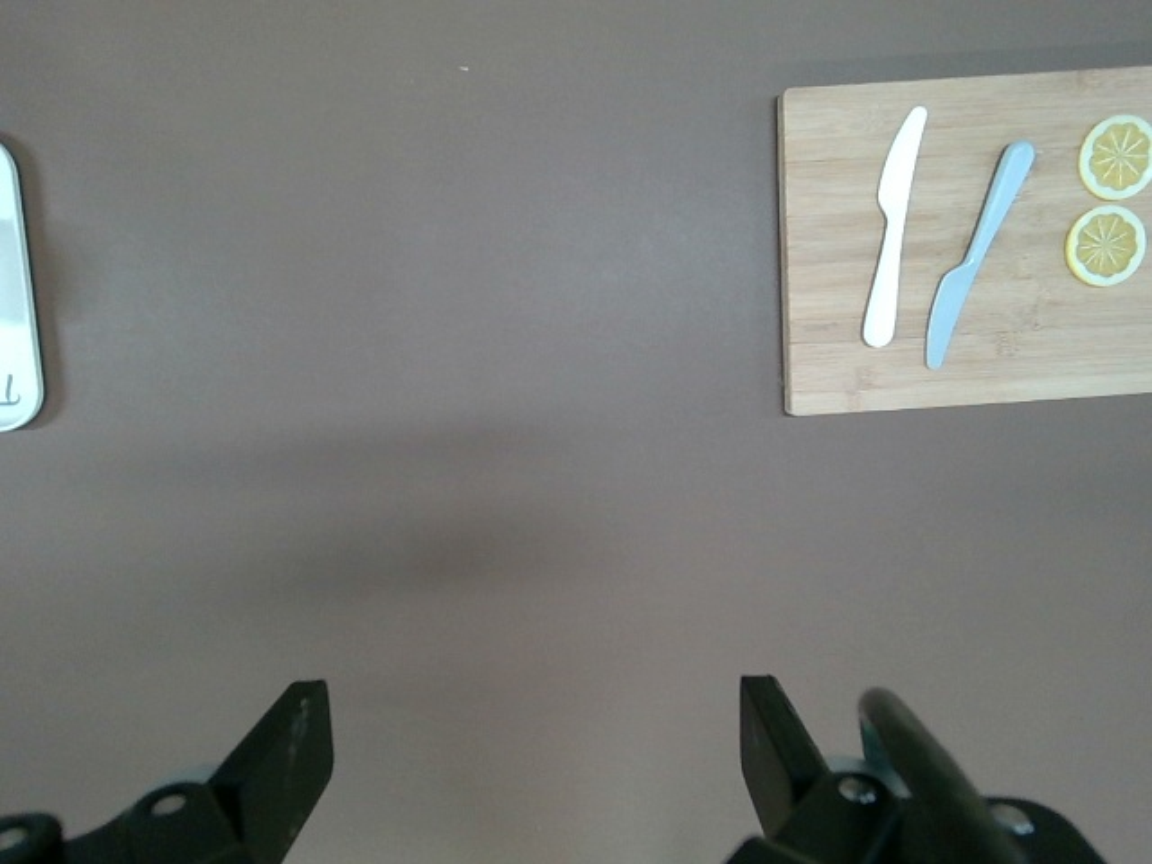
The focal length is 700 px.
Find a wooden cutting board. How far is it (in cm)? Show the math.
Pixel: (828, 360)
Edge pixels: (958, 77), (977, 404)
Apparent size = sqrt((977 - 958)^2 + (404 - 77)^2) = 328 px
Physical size ≈ 23.9 cm
Depth = focal length * physical size / apparent size = 700 * 23.9 / 328 = 51.0 cm
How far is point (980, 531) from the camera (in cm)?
55.9
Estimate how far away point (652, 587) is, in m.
0.56
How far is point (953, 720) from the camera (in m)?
0.58
